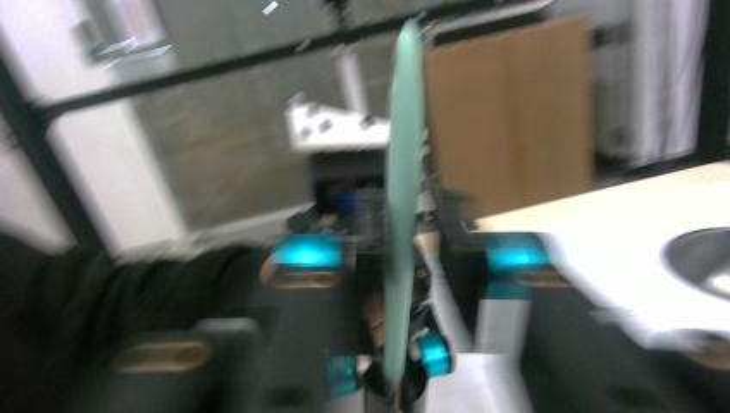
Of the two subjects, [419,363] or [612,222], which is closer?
[419,363]

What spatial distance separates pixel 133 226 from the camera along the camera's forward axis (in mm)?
2315

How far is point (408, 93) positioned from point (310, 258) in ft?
0.14

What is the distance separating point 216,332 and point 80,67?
2.64 meters

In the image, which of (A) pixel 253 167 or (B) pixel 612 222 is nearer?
(B) pixel 612 222

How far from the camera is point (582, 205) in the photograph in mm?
560

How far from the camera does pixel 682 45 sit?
1271mm

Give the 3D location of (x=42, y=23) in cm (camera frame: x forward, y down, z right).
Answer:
(191.3, -93.9, -165.9)

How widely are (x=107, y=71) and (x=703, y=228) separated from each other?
268.9 centimetres

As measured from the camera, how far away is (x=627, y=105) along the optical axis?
1.91 meters

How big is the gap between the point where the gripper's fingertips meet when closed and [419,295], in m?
0.07

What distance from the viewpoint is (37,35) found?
6.262 ft

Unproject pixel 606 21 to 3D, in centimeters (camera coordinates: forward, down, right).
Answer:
(187.4, -93.2, 122.1)

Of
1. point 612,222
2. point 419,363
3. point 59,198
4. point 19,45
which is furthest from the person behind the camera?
point 19,45

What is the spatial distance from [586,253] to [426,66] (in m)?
1.46

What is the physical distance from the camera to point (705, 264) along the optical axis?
0.37m

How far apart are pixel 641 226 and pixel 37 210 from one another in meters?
2.36

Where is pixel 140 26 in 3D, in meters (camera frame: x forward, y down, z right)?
(2.175, -1.051, -1.318)

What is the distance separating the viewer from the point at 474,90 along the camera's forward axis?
5.750 ft

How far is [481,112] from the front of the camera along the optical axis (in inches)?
70.29

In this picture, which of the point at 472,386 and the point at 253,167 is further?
the point at 253,167

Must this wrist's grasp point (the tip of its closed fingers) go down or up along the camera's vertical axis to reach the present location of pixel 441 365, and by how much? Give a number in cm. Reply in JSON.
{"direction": "down", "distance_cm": 5.5}

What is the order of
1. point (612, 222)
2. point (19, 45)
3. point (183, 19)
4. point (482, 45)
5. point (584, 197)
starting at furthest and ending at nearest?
point (183, 19) → point (19, 45) → point (482, 45) → point (584, 197) → point (612, 222)

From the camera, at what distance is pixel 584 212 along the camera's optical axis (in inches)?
21.06

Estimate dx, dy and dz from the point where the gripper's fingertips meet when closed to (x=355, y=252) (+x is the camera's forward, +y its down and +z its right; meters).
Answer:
(-0.030, 0.004, -0.011)

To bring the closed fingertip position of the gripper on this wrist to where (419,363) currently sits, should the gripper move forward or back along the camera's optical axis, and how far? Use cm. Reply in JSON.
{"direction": "forward", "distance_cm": 3.3}

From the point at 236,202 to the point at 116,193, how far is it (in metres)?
0.69
